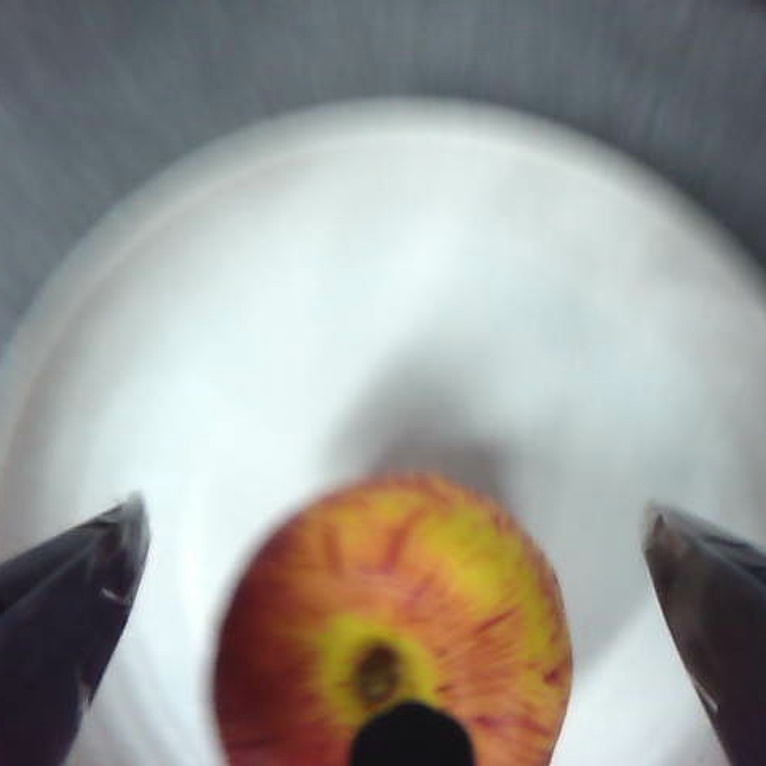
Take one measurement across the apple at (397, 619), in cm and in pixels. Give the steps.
True size ~ 5.9 cm
Opposite edges: (224, 619), (565, 619)
Size in the image = 565 - 224 = 341 px
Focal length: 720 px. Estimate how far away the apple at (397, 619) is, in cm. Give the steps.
Distance from the camera = focal length * true size / size in the image = 720 * 5.9 / 341 = 12.5 cm
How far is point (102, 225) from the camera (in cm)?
20.3
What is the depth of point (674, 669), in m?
0.171
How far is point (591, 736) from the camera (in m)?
0.176
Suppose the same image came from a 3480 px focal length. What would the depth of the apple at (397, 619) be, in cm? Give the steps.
Distance from the camera = focal length * true size / size in the image = 3480 * 5.9 / 341 = 60.2 cm
